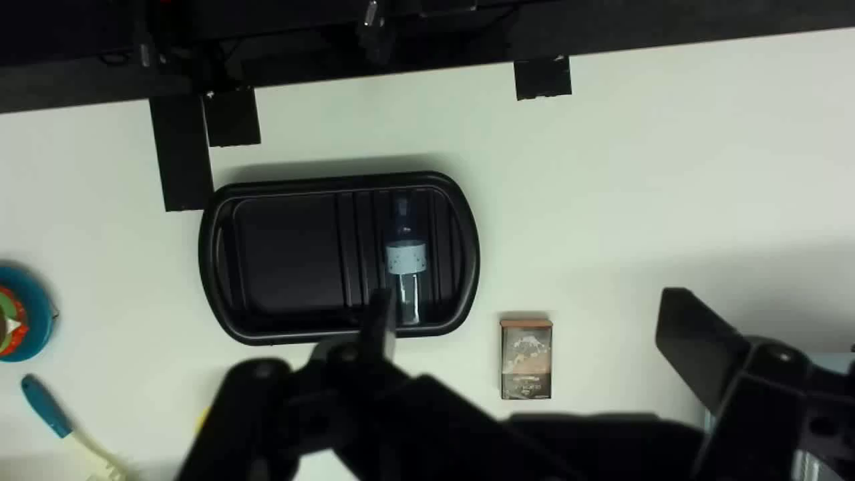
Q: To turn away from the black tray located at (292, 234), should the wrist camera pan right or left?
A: right
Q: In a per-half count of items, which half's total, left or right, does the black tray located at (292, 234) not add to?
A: right
